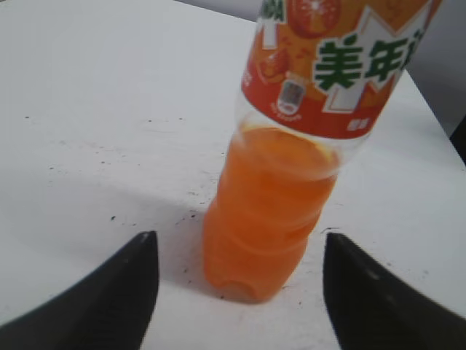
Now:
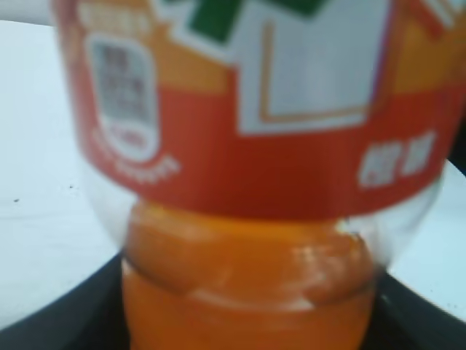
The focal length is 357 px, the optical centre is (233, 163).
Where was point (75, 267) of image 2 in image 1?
[188, 166]
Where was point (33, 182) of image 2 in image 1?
[159, 116]
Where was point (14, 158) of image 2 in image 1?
[144, 100]
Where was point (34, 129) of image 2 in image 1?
[153, 82]
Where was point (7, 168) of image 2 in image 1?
[142, 105]
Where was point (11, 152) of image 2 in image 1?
[142, 95]
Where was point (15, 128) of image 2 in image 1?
[141, 80]
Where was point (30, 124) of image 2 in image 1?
[151, 78]
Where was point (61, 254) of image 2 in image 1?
[180, 158]
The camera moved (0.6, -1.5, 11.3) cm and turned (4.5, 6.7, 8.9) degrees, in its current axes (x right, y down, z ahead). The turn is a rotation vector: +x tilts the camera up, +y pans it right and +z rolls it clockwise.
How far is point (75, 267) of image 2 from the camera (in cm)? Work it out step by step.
Match in image 1: (188, 166)
Lens distortion: small
With the camera's turn undone = (188, 166) rotated by (-4.5, -6.7, -8.9) degrees = (148, 205)
Disparity in x = 148 − 75 = 73 px
Pixels from centre = 148 − 233 = -85 px
Depth = (focal length × move right − pixels from centre × move ahead) ÷ disparity = (357 × 0.6 − (-85) × 11.3) ÷ 73 = (214.2 − (-960.5)) ÷ 73 = 1174.7 ÷ 73 = 16.1 cm
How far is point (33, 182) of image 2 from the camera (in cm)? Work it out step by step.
Match in image 1: (159, 116)
Lens distortion: small
With the camera's turn undone = (159, 116) rotated by (-4.5, -6.7, -8.9) degrees = (110, 159)
Disparity in x = 110 − 33 = 77 px
Pixels from centre = 110 − 233 = -123 px
Depth = (focal length × move right − pixels from centre × move ahead) ÷ disparity = (357 × 0.6 − (-123) × 11.3) ÷ 77 = (214.2 − (-1389.9)) ÷ 77 = 1604.1 ÷ 77 = 20.8 cm
